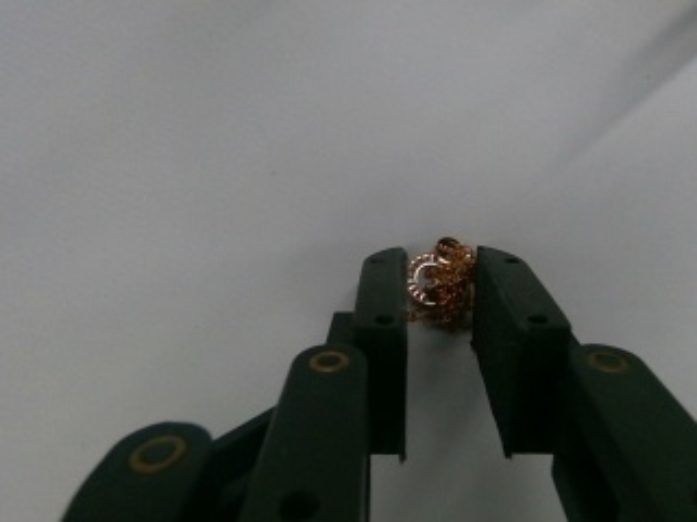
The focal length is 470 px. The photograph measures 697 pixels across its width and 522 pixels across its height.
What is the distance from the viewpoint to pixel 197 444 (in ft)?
0.199

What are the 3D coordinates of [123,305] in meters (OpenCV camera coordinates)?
(-0.054, 0.011, 0.118)

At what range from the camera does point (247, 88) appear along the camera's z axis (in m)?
0.117

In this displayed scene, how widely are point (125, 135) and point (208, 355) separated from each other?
57mm

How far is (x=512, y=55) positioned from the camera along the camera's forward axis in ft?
0.367

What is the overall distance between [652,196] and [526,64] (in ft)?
0.147

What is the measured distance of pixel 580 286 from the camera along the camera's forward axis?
0.360 feet

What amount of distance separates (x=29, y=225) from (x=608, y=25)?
5.86 inches

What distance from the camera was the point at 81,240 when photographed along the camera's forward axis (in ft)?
0.391

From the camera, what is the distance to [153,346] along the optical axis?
0.118 m

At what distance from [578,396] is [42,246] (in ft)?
0.399

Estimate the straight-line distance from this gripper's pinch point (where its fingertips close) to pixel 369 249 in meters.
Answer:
0.018

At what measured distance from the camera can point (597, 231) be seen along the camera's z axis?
10.9 cm

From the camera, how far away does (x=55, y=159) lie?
12.0cm

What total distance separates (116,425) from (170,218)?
51 millimetres

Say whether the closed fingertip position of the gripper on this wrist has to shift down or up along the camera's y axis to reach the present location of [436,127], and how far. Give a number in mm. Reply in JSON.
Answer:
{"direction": "up", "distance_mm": 40}

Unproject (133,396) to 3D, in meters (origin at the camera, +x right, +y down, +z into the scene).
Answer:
(-0.051, 0.033, 0.118)

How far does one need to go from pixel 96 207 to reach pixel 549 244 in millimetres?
110

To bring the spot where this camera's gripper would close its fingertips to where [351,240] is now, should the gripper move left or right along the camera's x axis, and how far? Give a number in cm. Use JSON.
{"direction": "left", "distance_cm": 1.9}

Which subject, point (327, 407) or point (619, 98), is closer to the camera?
point (327, 407)

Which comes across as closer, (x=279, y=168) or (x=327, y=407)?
(x=327, y=407)

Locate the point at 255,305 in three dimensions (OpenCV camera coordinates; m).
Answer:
(-0.022, 0.011, 0.116)

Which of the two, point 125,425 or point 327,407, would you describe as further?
point 125,425

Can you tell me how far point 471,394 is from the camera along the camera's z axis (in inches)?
4.39

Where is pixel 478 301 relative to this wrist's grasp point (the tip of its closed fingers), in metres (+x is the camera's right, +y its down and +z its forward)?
(0.005, 0.000, -0.022)
